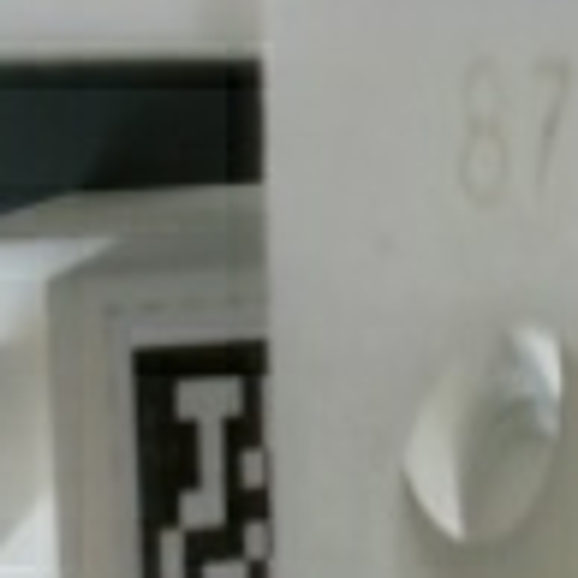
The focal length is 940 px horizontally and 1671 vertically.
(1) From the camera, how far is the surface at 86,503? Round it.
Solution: The depth is 12 centimeters.
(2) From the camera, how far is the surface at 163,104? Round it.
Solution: The depth is 21 centimeters.
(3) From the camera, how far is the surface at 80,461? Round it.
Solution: The depth is 12 centimeters.
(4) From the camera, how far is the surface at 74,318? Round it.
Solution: The depth is 12 centimeters.
